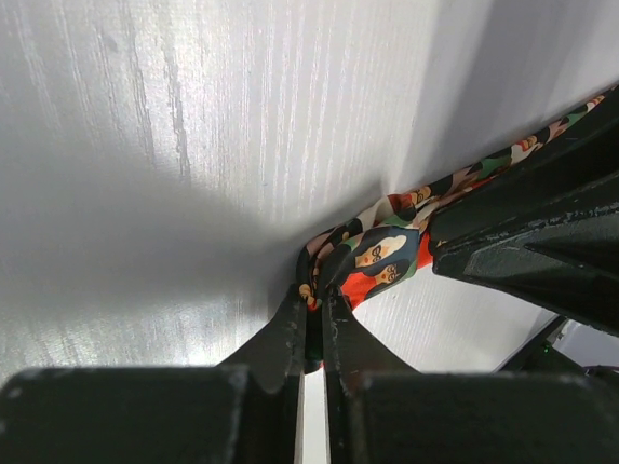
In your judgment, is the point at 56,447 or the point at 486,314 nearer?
the point at 56,447

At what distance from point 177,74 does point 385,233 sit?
0.09m

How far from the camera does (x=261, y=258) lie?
0.427 feet

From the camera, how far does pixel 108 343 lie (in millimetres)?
110

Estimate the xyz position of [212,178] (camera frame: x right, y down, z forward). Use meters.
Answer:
(-0.024, -0.014, 0.105)

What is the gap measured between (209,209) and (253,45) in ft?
0.13

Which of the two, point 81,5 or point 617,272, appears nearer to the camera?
point 81,5

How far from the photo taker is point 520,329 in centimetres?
46.2

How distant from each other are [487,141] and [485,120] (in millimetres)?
14

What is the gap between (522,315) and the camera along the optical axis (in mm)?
428

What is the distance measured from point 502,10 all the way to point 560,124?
105 mm

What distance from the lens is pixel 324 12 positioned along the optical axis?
0.10 m

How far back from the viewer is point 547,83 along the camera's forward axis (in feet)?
0.65

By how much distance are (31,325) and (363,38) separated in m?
0.11

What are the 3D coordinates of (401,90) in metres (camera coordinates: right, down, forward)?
(0.028, -0.044, 0.132)

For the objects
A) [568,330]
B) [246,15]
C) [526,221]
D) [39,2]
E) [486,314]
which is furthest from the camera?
[568,330]

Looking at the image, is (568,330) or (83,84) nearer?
(83,84)

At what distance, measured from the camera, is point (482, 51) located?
0.489ft

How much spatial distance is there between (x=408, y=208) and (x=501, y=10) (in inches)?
2.92

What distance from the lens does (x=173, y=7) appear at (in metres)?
0.08

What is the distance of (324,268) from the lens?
0.451 feet

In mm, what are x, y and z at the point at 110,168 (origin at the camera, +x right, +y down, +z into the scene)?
(-41, -13, 89)

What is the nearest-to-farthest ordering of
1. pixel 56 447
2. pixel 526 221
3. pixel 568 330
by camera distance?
pixel 56 447, pixel 526 221, pixel 568 330
